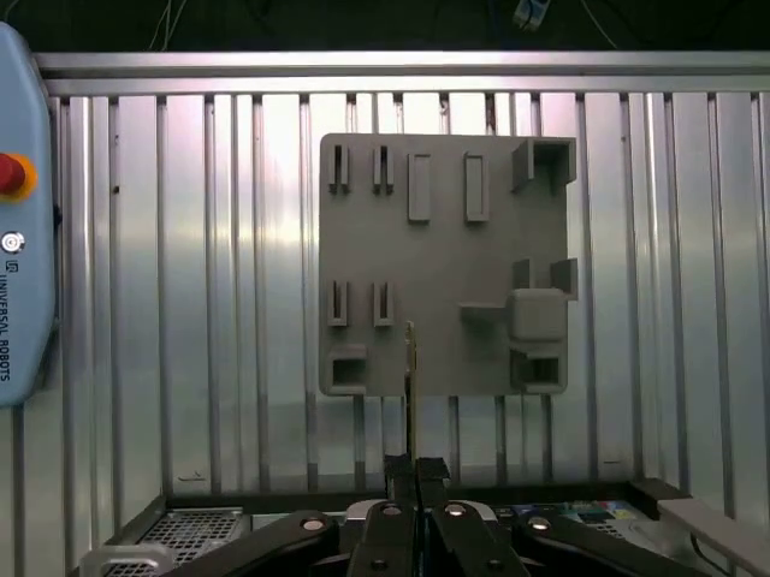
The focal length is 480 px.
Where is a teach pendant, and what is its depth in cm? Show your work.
Position in the image: (24, 216)
Edges: (28, 49), (28, 397)
Size in the image = 397 - 49 = 348 px
Actual size ≈ 27.1 cm
Depth = focal length × actual size / size in the image = 480 × 27.1 / 348 = 37.4 cm
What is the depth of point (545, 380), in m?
0.374
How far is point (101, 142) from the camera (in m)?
0.393
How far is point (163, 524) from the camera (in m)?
0.357
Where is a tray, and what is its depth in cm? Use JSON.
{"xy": [445, 230], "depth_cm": 39.6}
